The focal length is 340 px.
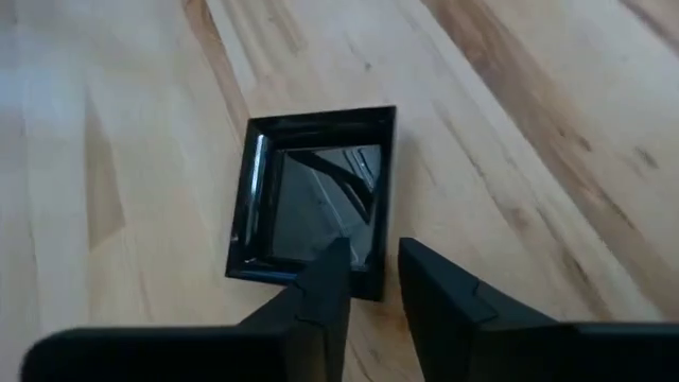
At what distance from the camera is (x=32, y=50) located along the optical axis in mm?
274

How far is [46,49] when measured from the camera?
26.4 centimetres

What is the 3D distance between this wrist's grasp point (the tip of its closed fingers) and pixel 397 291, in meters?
0.020

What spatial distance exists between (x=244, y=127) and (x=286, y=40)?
0.150 ft

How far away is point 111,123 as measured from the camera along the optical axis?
0.683 ft

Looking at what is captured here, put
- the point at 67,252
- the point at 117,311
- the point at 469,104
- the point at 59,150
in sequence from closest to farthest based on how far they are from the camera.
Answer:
the point at 469,104, the point at 117,311, the point at 67,252, the point at 59,150

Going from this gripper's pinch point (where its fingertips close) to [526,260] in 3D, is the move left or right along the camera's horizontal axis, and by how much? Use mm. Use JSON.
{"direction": "right", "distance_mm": 44}

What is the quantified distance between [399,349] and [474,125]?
80 mm

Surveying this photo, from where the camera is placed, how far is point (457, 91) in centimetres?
12.3

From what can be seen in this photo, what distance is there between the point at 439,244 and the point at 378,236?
0.076ft

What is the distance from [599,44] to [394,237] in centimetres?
9.0

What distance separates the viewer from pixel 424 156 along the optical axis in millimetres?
123

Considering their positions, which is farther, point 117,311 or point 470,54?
point 117,311

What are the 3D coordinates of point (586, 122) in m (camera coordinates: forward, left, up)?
(0.104, -0.073, 0.021)

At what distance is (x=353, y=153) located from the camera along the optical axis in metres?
0.126

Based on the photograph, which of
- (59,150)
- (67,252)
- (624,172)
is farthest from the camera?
(59,150)

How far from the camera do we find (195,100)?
18.0cm

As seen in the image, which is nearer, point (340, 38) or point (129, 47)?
point (340, 38)

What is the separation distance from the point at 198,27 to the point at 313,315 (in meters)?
0.190

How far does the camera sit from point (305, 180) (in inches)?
5.22

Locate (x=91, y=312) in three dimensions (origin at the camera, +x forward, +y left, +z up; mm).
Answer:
(183, 137, -65)

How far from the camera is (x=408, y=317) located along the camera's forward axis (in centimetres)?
9.3

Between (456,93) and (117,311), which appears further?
(117,311)

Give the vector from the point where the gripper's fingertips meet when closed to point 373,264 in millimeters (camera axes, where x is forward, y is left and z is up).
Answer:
(-2, 2, -4)

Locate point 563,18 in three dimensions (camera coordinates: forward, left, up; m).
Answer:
(0.112, -0.072, 0.057)

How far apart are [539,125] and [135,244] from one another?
0.630 ft

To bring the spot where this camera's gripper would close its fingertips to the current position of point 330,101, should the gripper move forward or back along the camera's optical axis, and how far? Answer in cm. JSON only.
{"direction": "forward", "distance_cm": 3.5}
